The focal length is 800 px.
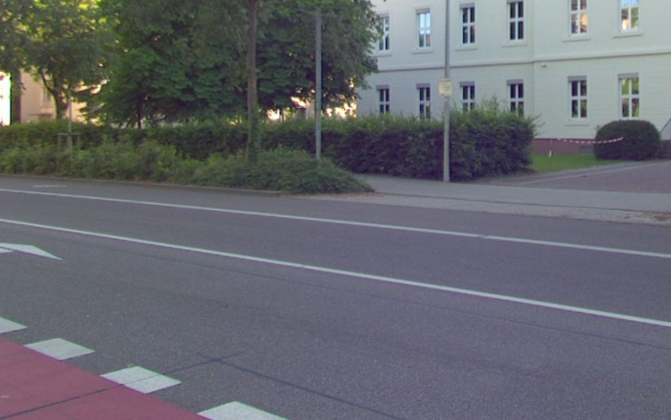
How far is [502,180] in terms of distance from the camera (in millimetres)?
23264

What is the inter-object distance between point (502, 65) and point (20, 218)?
29.9 m

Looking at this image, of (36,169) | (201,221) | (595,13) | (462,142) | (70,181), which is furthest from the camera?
(595,13)

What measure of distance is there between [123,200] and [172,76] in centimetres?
1589

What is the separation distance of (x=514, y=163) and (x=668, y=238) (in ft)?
44.4

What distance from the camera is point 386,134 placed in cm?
2396

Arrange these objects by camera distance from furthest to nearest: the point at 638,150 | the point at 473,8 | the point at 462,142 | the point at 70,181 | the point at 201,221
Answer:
the point at 473,8
the point at 638,150
the point at 70,181
the point at 462,142
the point at 201,221

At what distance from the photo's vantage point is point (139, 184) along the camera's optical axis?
22.5 meters

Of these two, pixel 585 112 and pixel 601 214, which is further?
pixel 585 112

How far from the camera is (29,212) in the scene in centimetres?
1503

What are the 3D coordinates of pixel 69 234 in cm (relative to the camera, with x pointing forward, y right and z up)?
(1142, -356, -28)

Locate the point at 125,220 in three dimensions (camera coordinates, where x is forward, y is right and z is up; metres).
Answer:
(13.44, -3.34, -0.12)

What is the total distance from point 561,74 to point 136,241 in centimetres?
2980

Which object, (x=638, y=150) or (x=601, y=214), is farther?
(x=638, y=150)

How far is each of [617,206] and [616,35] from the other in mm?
21139

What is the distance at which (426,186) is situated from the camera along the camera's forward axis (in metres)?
21.7

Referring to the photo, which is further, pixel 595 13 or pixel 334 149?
pixel 595 13

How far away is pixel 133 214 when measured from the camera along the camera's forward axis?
14.7 m

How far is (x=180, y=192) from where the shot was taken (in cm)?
2074

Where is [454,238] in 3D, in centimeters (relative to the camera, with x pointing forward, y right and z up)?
(1077, 162, -37)

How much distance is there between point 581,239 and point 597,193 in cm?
941

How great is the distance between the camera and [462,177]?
22292 mm

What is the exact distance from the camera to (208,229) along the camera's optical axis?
12.2 m
